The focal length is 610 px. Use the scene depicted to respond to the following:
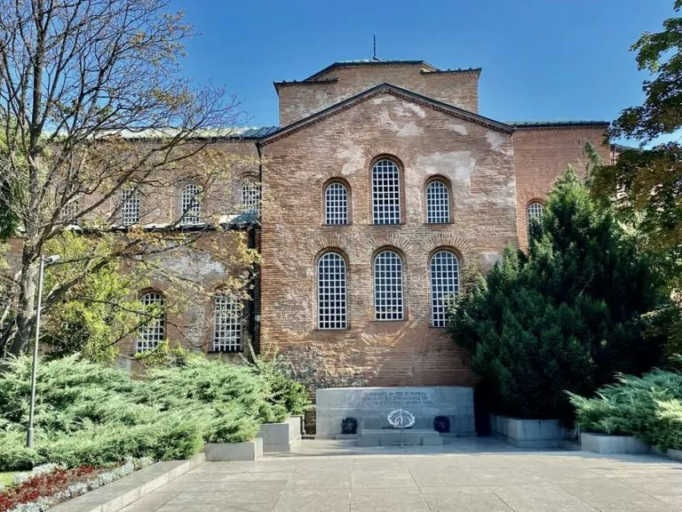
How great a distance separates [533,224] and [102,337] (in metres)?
14.2

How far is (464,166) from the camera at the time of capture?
22.1 meters

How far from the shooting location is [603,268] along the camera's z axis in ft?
58.6

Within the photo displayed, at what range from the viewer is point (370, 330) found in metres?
21.1

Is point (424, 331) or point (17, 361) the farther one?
point (424, 331)

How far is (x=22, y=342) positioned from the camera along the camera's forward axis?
1462 cm

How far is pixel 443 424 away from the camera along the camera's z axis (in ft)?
62.6

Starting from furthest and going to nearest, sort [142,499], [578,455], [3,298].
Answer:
[3,298]
[578,455]
[142,499]

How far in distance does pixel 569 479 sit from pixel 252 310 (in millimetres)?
14724

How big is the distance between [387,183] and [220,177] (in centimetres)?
737

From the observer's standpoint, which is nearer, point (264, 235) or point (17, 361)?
point (17, 361)

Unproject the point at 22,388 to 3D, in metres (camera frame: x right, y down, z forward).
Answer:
(-6.23, 2.60, 11.96)

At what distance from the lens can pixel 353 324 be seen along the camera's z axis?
69.2 ft

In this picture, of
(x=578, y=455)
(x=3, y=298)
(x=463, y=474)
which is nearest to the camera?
(x=463, y=474)

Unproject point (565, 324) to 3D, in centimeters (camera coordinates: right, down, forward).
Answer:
(606, 184, 1636)

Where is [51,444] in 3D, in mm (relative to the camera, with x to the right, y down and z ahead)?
(-5070, 3285, 10679)

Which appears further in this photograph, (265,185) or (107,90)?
(265,185)

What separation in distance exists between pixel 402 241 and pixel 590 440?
10355mm

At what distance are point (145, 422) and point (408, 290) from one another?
11.5m

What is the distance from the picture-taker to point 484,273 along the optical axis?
21.2 m

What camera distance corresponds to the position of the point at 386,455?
43.2ft

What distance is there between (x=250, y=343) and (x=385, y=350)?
15.4 feet

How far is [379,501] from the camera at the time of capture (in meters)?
7.96
